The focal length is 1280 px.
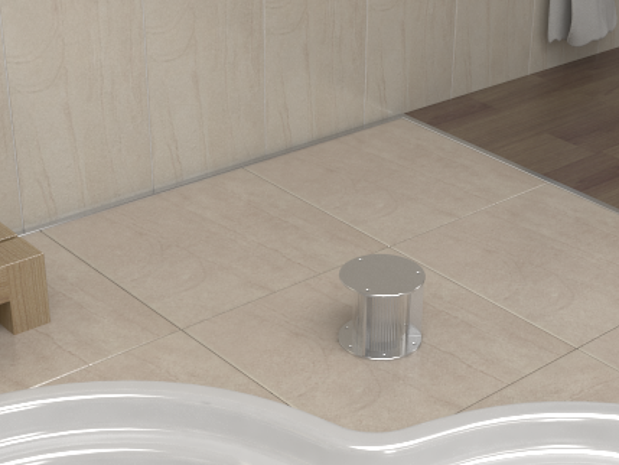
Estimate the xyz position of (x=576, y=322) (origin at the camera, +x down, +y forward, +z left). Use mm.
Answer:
(168, 2335, -494)

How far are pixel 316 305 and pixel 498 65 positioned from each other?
4.18 feet

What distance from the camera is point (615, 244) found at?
8.57 ft

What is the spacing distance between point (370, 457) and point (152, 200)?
1004 millimetres

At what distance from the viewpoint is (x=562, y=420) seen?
205 cm

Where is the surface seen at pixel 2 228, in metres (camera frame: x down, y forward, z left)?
(-0.01, 2.36, 0.54)

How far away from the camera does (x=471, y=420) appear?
2030 millimetres

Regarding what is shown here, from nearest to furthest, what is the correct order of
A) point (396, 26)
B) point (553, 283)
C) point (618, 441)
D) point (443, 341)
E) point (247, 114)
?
point (618, 441) → point (443, 341) → point (553, 283) → point (247, 114) → point (396, 26)

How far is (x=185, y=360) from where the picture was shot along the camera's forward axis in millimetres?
2230

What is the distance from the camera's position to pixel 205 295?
7.96ft

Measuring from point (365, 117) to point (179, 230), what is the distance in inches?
27.5

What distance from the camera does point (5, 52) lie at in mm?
2484

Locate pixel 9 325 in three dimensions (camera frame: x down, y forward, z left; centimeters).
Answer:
(16, 231, 52)

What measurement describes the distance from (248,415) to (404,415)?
250 mm

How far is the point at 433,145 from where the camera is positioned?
307 centimetres

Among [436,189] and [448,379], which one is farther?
[436,189]

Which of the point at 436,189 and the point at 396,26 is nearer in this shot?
the point at 436,189

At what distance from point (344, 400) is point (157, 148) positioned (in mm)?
896

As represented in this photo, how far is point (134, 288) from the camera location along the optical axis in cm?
245

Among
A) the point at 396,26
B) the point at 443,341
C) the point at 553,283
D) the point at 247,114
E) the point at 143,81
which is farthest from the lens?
the point at 396,26

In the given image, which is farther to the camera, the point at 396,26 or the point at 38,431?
the point at 396,26

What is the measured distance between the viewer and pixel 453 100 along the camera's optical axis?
3.33 m

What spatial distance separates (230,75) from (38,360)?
0.87 m
